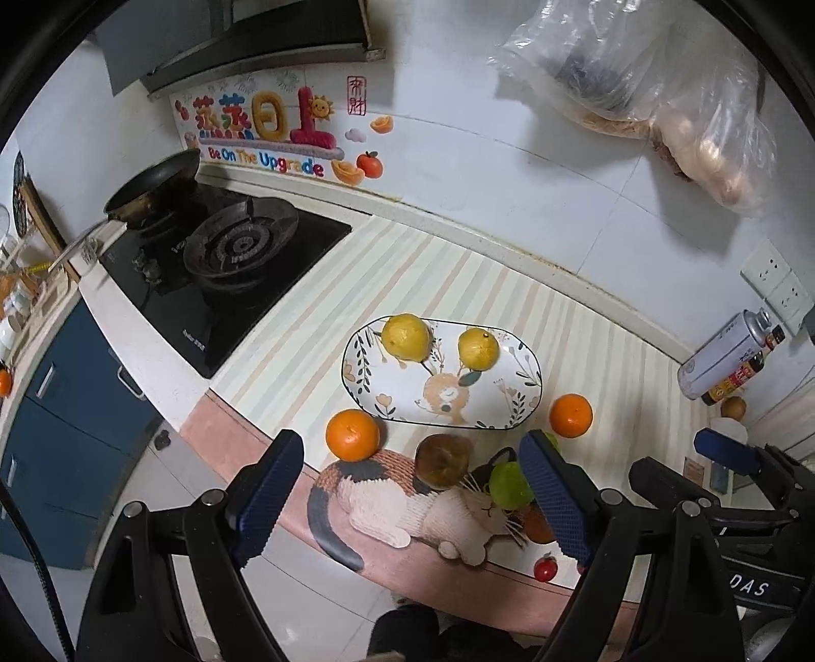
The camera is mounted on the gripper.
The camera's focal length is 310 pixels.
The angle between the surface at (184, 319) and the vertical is 90°.
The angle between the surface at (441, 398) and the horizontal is 4°.
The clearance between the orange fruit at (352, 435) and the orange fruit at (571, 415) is 23.4 cm.
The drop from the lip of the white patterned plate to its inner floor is 1.9 cm.
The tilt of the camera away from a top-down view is 34°.
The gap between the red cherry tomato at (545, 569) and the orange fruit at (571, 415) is 16.5 cm.
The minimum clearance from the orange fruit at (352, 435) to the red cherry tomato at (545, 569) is 25.0 cm.
